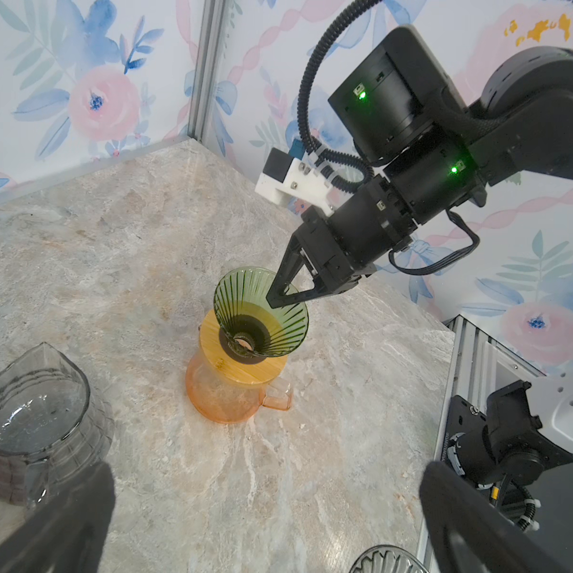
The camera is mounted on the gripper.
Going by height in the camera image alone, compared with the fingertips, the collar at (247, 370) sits higher.
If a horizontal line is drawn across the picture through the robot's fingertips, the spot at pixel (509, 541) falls below it.
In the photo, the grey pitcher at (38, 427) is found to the left of the gripper.
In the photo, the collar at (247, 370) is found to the left of the gripper.
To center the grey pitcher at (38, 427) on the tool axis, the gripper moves 234 millimetres left and 173 millimetres down.
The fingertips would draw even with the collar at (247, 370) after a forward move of 202 millimetres.
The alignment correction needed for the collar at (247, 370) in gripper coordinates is 21 millimetres left and 127 millimetres down.
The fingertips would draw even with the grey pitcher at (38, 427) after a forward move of 177 millimetres.
